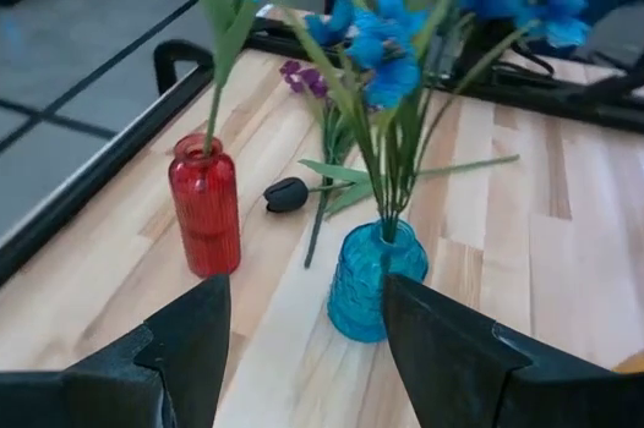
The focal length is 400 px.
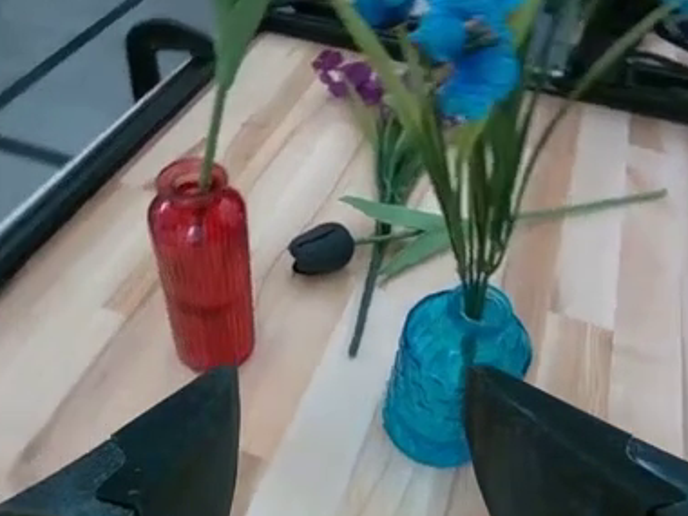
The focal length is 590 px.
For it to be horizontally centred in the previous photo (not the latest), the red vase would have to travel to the right.
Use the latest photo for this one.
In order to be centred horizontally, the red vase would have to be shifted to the right.
